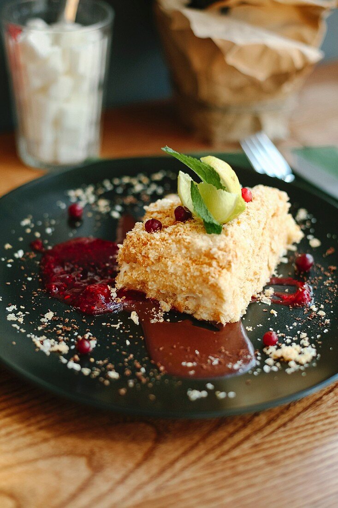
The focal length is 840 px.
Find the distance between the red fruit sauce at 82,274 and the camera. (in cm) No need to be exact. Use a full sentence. The distance between the lens and the red fruit sauce at 82,274 is 54 centimeters.
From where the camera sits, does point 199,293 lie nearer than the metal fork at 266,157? yes
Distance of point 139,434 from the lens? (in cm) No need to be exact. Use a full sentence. From the viewpoint of this photo, point 139,434 is 45 centimeters away.
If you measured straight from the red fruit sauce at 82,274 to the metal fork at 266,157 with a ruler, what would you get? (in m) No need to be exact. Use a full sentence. Measured in 3D, the distance from the red fruit sauce at 82,274 to the metal fork at 266,157 is 0.22 meters.
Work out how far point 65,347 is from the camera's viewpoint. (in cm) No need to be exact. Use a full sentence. The camera sees point 65,347 at a depth of 48 centimeters.
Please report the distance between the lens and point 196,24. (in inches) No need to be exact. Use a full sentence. In this image, the depth of point 196,24 is roughly 25 inches.
